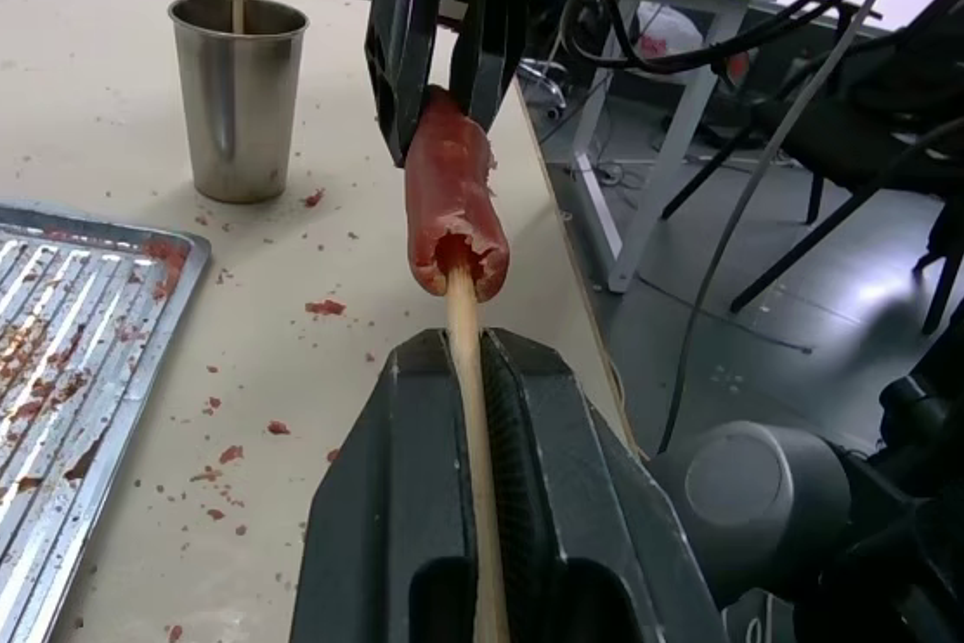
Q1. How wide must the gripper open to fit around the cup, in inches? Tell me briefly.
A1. Probably around 2.0 inches.

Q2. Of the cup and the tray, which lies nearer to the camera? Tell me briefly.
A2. Closer: the tray

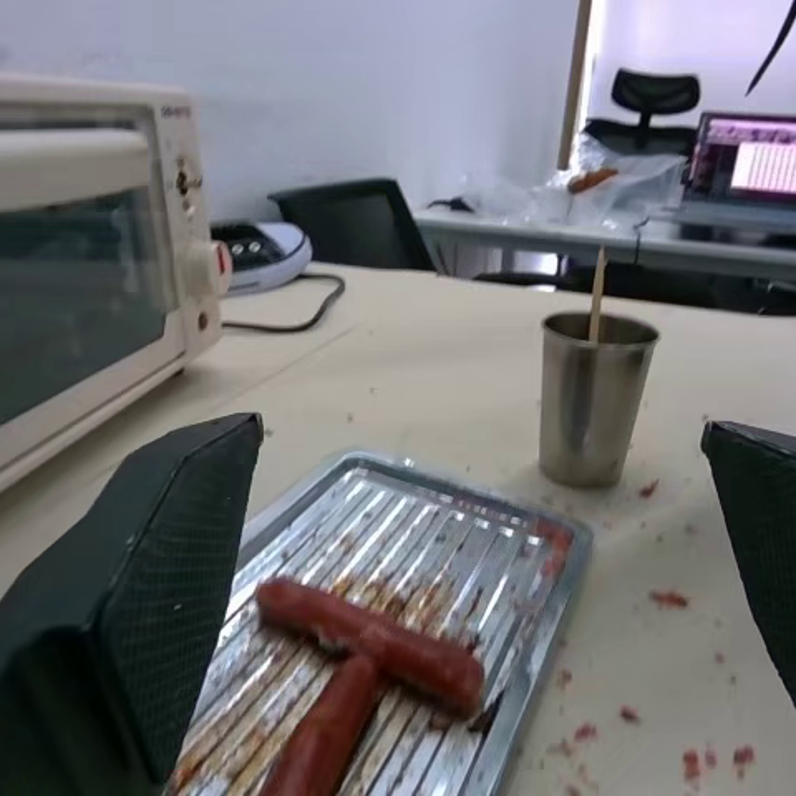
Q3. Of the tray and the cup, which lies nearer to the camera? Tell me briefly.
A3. Closer: the tray

